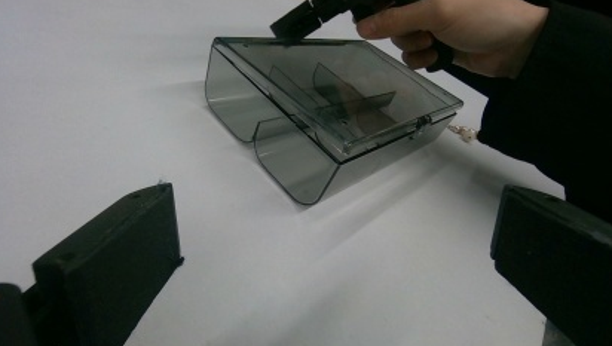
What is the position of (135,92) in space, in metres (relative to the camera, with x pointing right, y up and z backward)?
(-0.118, 0.056, -0.223)

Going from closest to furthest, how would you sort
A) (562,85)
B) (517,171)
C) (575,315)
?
(575,315)
(562,85)
(517,171)

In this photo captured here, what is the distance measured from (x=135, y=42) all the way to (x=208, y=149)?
137 millimetres

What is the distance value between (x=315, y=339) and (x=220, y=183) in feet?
0.328

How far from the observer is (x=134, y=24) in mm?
289

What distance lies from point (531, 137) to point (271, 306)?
235mm

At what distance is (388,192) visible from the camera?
246 mm

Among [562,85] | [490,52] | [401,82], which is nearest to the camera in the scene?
[562,85]

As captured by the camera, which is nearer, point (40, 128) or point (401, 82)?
point (40, 128)

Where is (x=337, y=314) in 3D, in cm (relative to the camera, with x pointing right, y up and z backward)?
(1.6, -7.0, -15.9)

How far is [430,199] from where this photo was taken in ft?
0.851

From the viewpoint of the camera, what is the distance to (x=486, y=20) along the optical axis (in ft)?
0.743

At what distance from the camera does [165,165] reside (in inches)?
7.34

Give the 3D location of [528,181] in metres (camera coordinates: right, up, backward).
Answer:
(0.245, -0.010, -0.353)

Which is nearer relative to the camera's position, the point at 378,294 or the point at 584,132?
the point at 378,294

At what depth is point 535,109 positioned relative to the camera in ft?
0.777

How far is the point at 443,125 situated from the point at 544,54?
0.307ft

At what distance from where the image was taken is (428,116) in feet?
0.839

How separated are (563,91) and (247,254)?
24.1 centimetres

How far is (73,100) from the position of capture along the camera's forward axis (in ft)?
0.648

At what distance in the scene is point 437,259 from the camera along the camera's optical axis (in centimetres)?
21.3

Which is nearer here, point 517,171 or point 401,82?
point 401,82

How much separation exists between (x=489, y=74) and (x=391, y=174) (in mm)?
114
